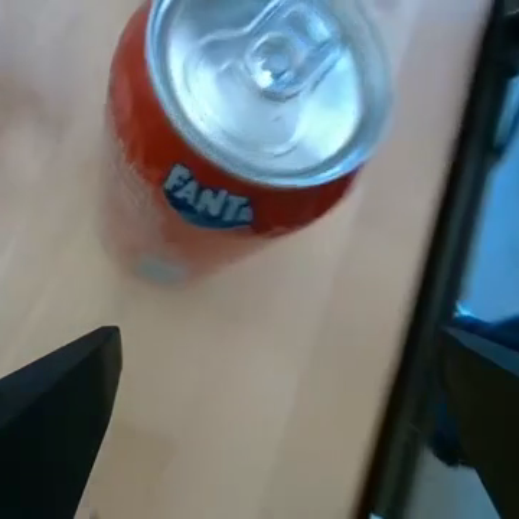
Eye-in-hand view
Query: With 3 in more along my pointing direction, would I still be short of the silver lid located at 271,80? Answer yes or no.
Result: No
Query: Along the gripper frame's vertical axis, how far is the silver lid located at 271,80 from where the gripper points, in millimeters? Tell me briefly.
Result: Move 59 mm up.
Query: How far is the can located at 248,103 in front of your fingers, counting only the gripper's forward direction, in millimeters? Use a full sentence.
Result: The along-axis distance from the fingertips to the can located at 248,103 works out to 22 mm.
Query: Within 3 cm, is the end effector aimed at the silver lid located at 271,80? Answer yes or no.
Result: No
